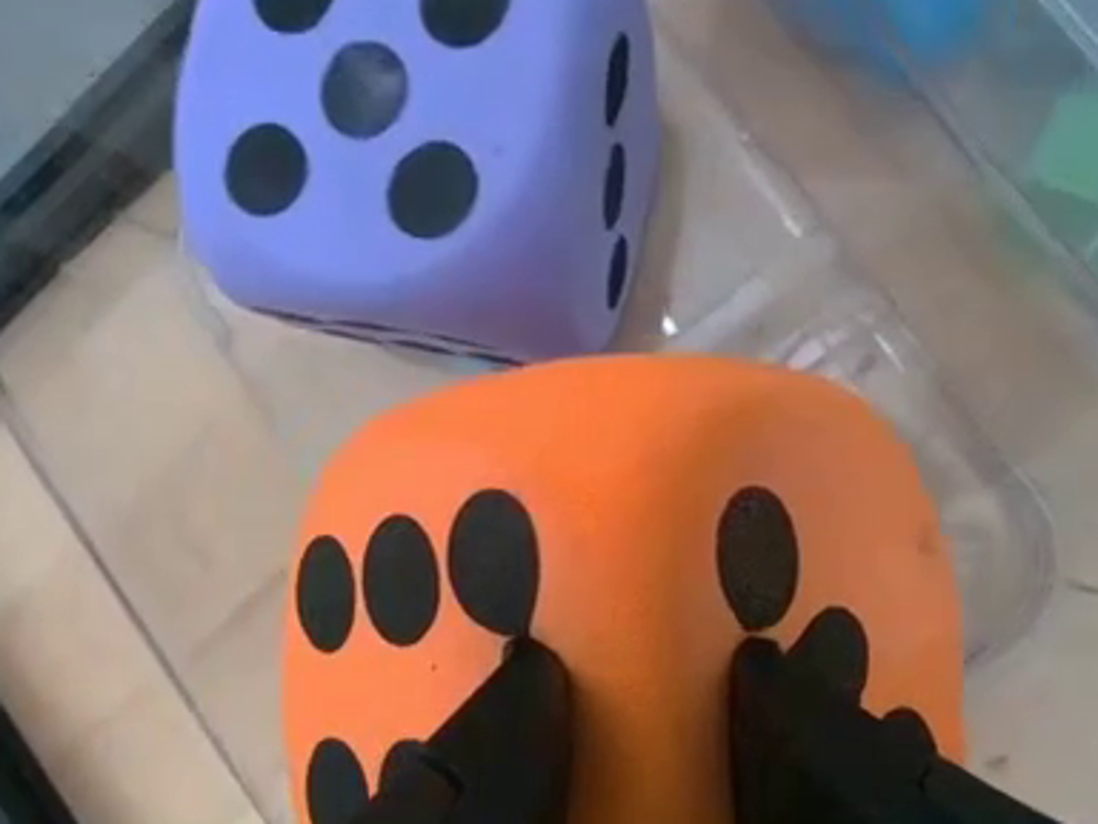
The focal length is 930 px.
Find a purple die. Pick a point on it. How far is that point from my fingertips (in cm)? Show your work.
Where the fingertips would meet: at (645, 672), depth ≈ 11.0 cm
Purple die: at (416, 158), depth ≈ 16.5 cm
Ahead = object depth - fingertip depth = 16.5 - 11.0 = 5.5 cm
Right of the fingertips ≈ -3.6 cm
Down from the fingertips ≈ -8.2 cm
Total distance = sqrt(ahead^2 + right^2 + down^2) = sqrt(5.5^2 + (-3.6)^2 + (-8.2)^2) = 10.5 cm
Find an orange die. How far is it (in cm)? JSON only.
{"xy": [621, 630], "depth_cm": 8.8}
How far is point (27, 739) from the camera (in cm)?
28.0
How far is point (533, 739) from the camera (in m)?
0.079
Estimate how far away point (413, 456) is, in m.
0.107
